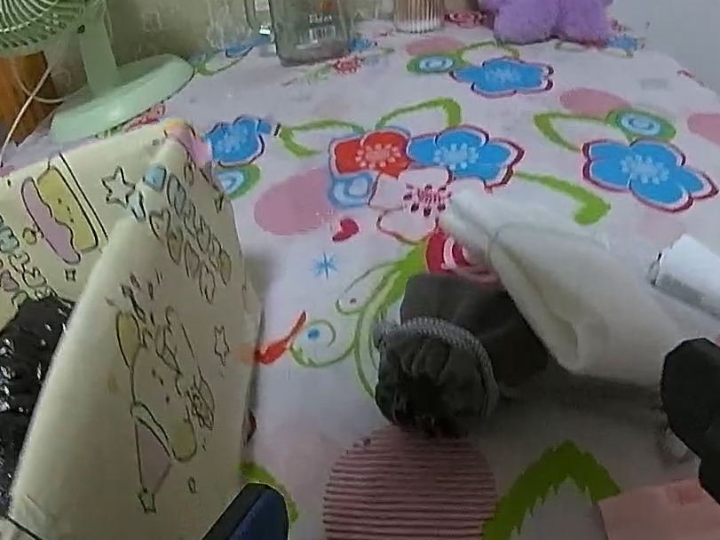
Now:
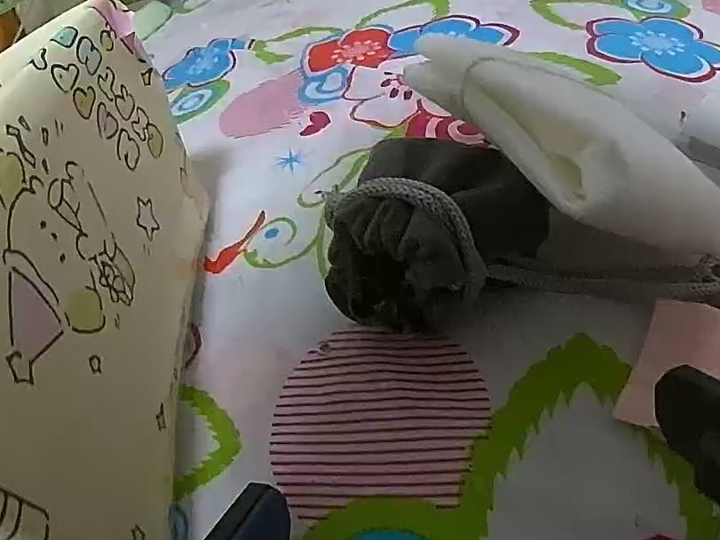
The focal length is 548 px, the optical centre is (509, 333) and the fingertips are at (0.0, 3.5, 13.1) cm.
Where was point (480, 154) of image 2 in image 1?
[495, 294]
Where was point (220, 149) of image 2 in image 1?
[263, 249]
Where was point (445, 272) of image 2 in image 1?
[472, 396]
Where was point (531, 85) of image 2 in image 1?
[545, 256]
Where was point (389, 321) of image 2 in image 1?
[425, 429]
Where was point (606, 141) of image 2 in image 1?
[599, 315]
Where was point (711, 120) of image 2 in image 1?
[683, 260]
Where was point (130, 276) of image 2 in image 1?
[212, 402]
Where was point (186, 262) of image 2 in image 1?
[245, 360]
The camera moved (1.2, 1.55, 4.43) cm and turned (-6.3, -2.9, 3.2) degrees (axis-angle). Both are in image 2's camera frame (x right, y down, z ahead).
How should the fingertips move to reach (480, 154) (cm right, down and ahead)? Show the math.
In image 1: (495, 294)
Lens distortion: too large to triangulate
Depth ≈ 14.1 cm
Right of the camera ≈ -0.8 cm
Down from the camera ≈ -4.8 cm
Offset = (right, down, depth) − fingertips = (-0.8, -4.8, 14.1) − (0.0, 3.5, 13.1) = (-0.8, -8.3, 1.0) cm
Would the fingertips close on that exact spot? no
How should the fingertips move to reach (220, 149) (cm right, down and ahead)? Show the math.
In image 1: (263, 249)
Lens distortion: too large to triangulate
Depth ≈ 21.6 cm
Right of the camera ≈ -13.3 cm
Down from the camera ≈ -8.5 cm
Offset = (right, down, depth) − fingertips = (-13.3, -8.5, 21.6) − (0.0, 3.5, 13.1) = (-13.3, -12.0, 8.5) cm
Would the fingertips close on that exact spot? no
